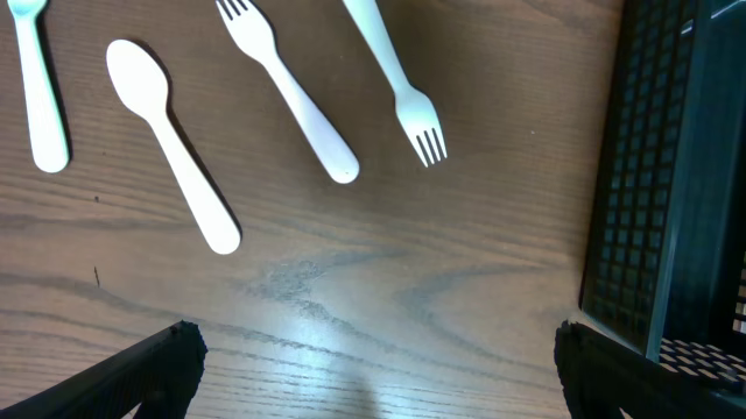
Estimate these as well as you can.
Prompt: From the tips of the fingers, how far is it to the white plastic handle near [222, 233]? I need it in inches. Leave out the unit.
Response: 8.0

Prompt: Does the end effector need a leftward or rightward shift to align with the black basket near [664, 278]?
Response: right

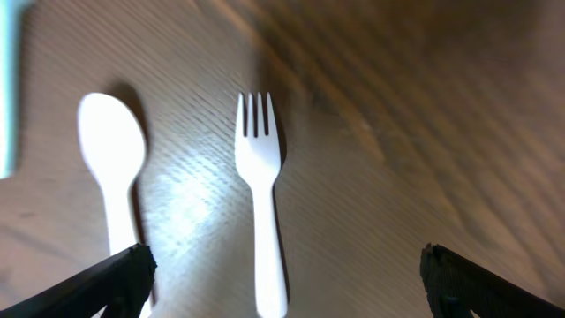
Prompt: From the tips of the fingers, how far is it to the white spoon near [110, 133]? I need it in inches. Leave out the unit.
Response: 5.3

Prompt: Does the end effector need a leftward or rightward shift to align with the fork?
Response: left

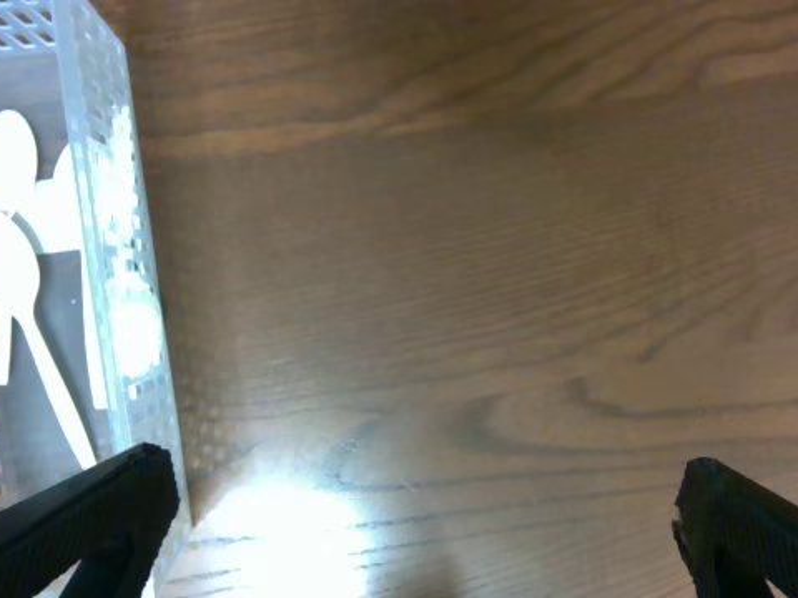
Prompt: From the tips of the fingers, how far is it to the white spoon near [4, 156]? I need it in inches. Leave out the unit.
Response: 14.5

